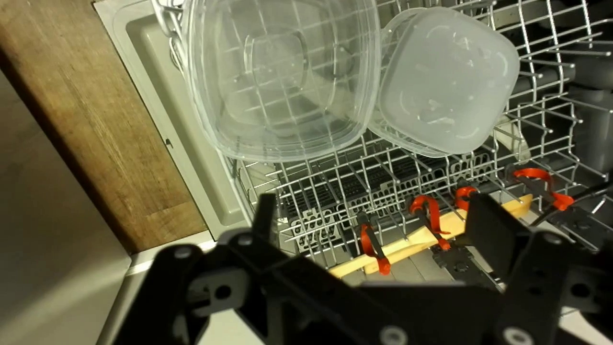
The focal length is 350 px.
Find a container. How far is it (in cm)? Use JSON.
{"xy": [284, 55], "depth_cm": 42.3}
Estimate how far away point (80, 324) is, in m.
0.745
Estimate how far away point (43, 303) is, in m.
0.671
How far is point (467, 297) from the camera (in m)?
0.092
